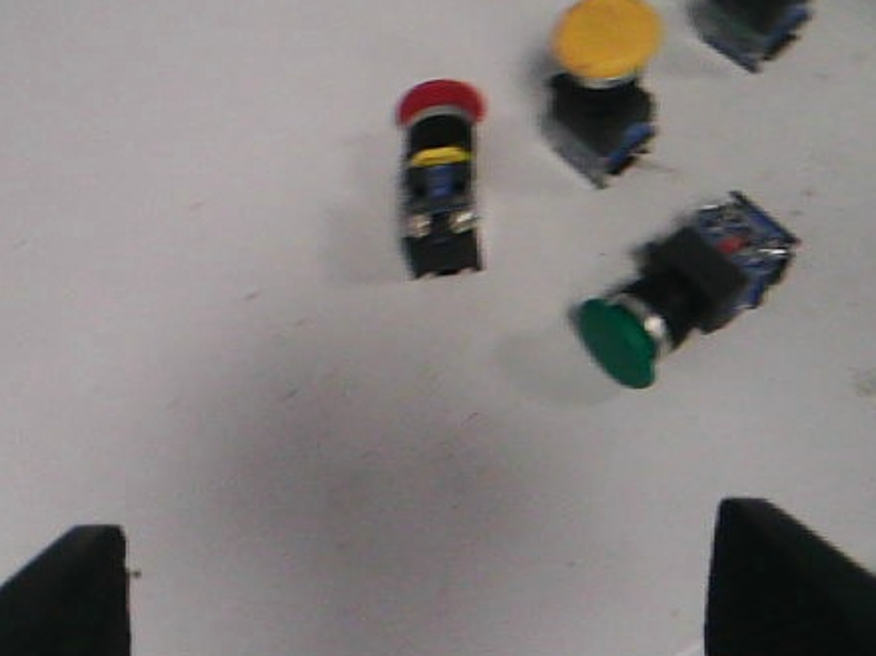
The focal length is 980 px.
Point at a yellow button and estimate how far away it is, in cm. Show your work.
Location: (607, 36)
Endpoints: (553, 36), (661, 36)
Span in the image = 661 - 553 = 108 px
Real span: about 3.9 cm
Depth = focal length * real span / span in the image = 980 * 3.9 / 108 = 35.4 cm
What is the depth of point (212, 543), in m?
0.358
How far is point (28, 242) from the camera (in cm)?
42.7
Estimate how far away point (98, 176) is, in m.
0.438
